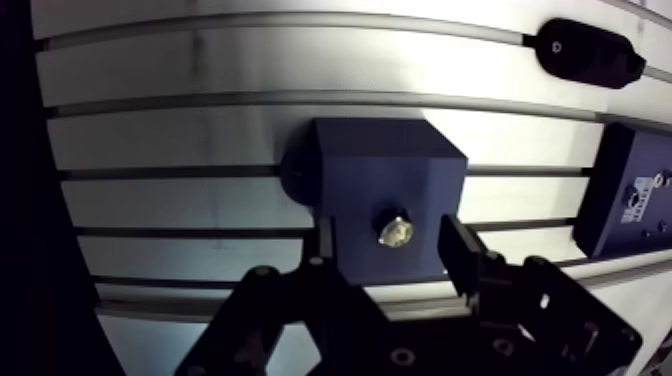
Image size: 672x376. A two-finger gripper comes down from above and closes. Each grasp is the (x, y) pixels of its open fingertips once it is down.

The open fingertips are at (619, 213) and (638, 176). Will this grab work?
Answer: Yes

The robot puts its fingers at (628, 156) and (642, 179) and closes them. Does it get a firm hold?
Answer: No

